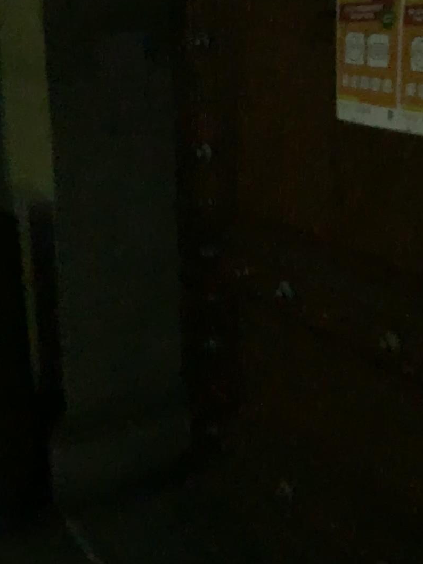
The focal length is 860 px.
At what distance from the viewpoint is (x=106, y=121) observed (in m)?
2.45

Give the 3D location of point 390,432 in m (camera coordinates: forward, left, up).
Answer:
(1.99, -0.41, -0.35)

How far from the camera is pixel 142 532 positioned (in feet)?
8.22

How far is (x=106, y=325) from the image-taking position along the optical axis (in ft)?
8.63

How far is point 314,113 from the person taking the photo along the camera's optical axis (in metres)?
2.00

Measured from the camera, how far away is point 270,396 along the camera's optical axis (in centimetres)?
244

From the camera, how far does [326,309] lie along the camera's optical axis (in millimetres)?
2112

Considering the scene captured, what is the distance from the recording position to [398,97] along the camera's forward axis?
68.4 inches

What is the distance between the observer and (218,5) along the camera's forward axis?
2.28m

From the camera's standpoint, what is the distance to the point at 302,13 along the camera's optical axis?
196 cm
